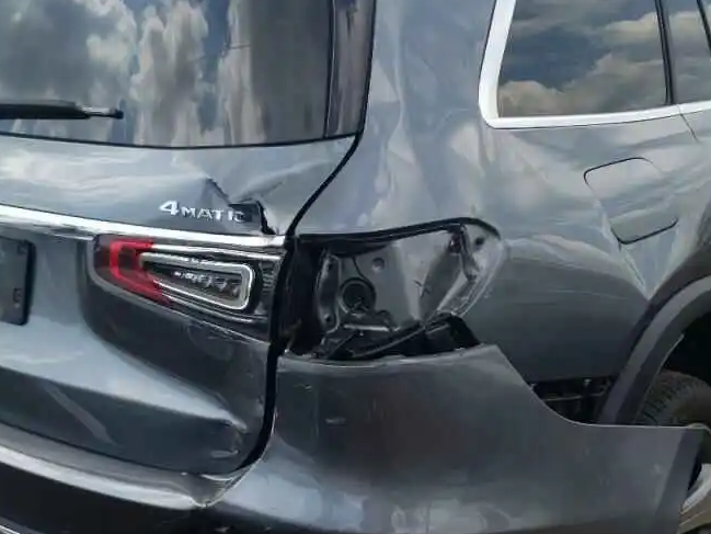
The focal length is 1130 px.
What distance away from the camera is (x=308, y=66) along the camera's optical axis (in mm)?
1961

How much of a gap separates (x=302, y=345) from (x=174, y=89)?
55cm

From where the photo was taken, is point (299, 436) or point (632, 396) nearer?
point (299, 436)

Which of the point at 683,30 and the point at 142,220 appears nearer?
the point at 142,220

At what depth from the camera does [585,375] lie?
2120 mm

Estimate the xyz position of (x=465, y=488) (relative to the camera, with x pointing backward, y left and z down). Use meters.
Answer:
(-1.87, -0.18, 0.37)

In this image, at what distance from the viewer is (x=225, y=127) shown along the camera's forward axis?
6.44ft

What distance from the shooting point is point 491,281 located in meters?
1.92

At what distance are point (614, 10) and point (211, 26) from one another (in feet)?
3.22

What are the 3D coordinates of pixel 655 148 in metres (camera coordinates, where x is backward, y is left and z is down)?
(-2.45, -0.64, -0.25)

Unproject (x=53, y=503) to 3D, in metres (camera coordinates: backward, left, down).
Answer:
(-2.04, 0.55, 0.43)

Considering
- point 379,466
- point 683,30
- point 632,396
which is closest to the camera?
point 379,466

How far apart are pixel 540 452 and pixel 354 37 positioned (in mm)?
785

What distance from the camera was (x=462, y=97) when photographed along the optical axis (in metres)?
2.03

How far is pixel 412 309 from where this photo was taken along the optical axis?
184 cm

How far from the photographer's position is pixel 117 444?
2002 millimetres

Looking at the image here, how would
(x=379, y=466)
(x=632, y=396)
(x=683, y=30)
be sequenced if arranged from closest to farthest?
(x=379, y=466) < (x=632, y=396) < (x=683, y=30)

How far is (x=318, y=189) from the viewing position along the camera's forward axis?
1844 mm

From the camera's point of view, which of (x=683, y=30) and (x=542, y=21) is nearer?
(x=542, y=21)

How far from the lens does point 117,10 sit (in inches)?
84.6

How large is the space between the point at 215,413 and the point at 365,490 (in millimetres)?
286

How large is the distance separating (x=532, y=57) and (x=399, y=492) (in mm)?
922

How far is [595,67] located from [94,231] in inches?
44.3
